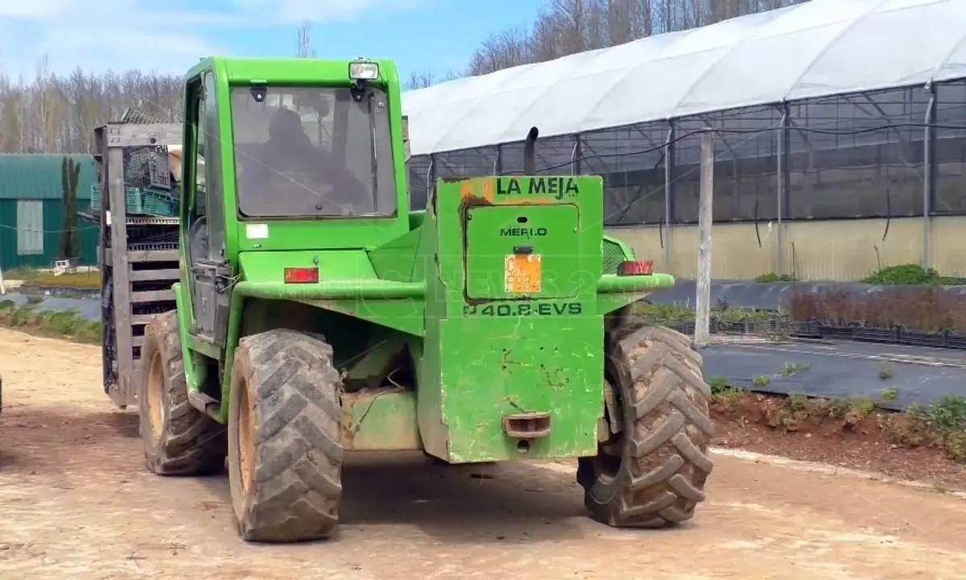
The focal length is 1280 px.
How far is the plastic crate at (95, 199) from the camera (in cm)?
1258.6
